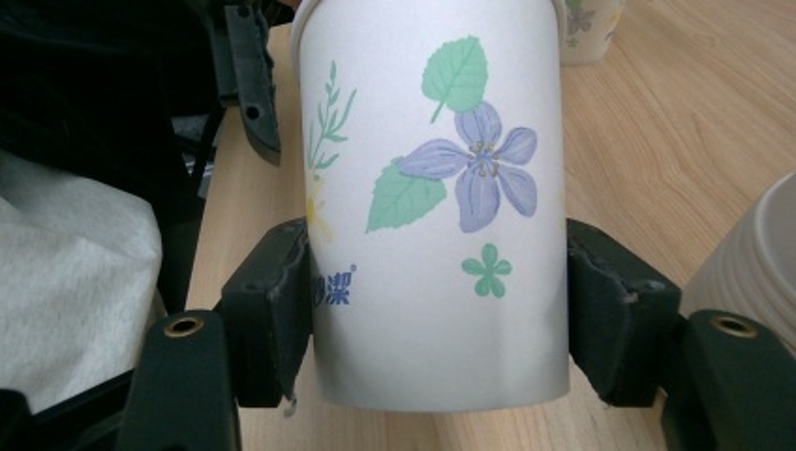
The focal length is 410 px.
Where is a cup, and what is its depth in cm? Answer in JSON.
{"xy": [428, 74], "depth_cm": 7.2}
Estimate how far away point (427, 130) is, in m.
0.073
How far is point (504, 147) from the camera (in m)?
0.074
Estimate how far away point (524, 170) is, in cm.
7.6
